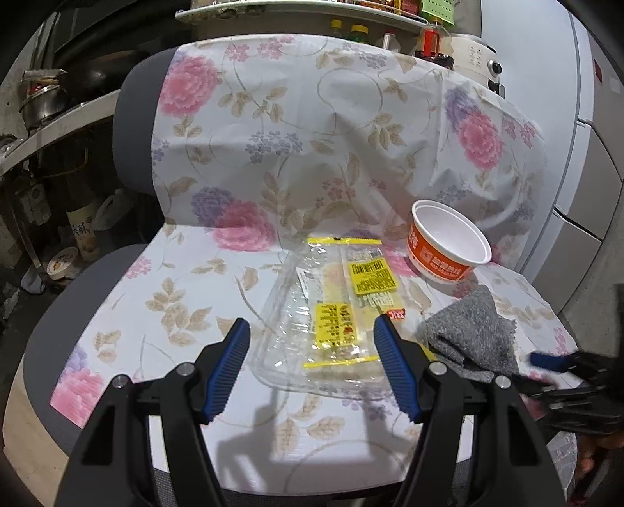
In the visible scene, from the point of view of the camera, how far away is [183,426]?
48 millimetres

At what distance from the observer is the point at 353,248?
331 mm

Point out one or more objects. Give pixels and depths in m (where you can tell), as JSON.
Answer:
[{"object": "grey cloth", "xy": [472, 332], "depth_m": 0.190}, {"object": "flowered chair seat", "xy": [176, 296], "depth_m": 0.261}, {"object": "white appliance", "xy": [476, 55]}, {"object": "orange paper cup", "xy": [449, 242]}]

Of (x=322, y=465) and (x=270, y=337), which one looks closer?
(x=322, y=465)

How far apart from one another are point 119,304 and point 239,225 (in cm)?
22.9

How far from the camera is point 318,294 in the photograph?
276mm

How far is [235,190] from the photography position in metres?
0.336

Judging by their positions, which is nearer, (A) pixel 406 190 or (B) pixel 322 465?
(B) pixel 322 465

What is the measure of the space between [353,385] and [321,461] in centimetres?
7.3

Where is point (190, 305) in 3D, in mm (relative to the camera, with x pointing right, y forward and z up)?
(-141, 253, -49)

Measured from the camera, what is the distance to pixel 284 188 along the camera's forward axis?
0.331 metres

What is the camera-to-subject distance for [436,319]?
21.2cm

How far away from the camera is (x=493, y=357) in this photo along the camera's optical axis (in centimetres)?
17.7

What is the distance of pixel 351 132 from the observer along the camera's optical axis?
0.292m

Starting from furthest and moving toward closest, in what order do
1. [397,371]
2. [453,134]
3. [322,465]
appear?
[453,134] → [322,465] → [397,371]

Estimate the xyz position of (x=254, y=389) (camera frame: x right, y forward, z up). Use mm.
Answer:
(-47, 176, -104)

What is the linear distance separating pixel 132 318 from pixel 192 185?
0.216 meters

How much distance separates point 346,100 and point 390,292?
0.845 feet
